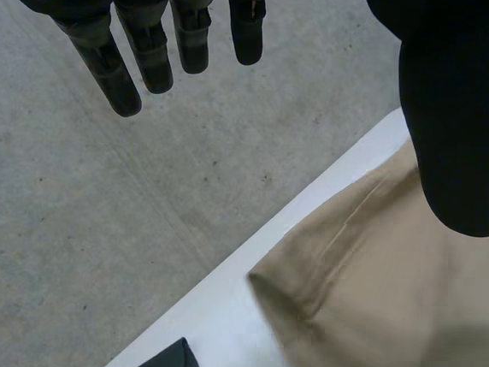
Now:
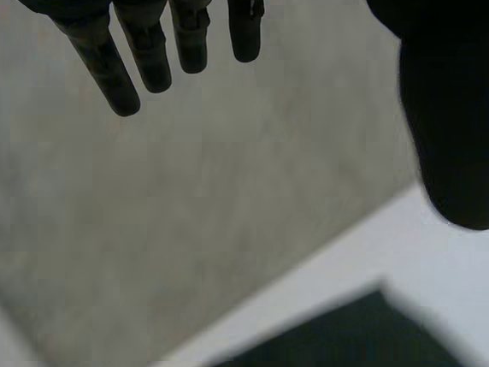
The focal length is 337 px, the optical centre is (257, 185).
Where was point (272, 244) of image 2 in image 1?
[124, 299]
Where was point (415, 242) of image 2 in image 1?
[243, 277]
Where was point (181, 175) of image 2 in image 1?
[8, 246]
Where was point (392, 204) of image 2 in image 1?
[250, 237]
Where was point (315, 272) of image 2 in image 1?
[166, 321]
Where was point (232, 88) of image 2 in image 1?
[59, 150]
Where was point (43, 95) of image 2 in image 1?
out of view
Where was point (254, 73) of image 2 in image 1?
[82, 132]
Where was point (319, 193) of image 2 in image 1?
[170, 239]
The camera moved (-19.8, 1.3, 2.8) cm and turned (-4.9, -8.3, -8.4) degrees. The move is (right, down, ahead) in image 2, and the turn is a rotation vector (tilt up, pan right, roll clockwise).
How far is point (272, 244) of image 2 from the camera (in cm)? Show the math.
Match in image 1: (124, 299)
Lens distortion: small
Without the rotation = (124, 299) rotated by (4.9, 8.3, 8.4) degrees = (168, 248)
Parallax in x = 168 - 272 = -104 px
Pixels from centre = 168 - 257 = -89 px
Depth = (focal length × move right - pixels from centre × move ahead) / parallax = (337 × (-19.8) - (-89) × 2.8) / (-104) = (-6672.6 - (-249.2)) / (-104) = -6423.4 / (-104) = 61.8 cm
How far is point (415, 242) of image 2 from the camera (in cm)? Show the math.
Match in image 1: (243, 277)
Lens distortion: small
Without the rotation = (243, 277) rotated by (4.9, 8.3, 8.4) degrees = (281, 247)
Parallax in x = 281 - 415 = -134 px
Pixels from centre = 281 - 257 = 24 px
Depth = (focal length × move right - pixels from centre × move ahead) / parallax = (337 × (-19.8) - 24 × 2.8) / (-134) = (-6672.6 - 67.2) / (-134) = -6739.8 / (-134) = 50.3 cm
